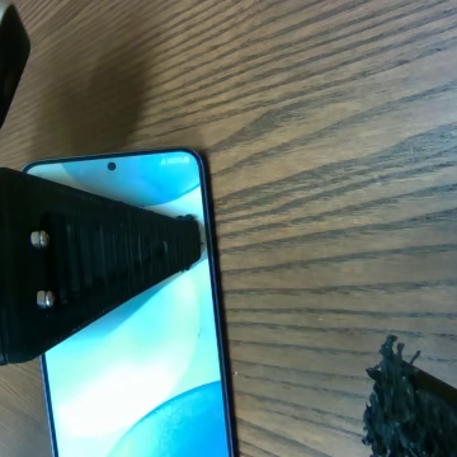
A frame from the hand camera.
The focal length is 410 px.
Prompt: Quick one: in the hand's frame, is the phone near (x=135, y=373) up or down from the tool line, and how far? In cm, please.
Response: Down 6.1 centimeters

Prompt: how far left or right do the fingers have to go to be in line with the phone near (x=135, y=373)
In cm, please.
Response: Left 1.9 centimeters

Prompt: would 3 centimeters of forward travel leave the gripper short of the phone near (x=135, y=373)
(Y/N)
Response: Y

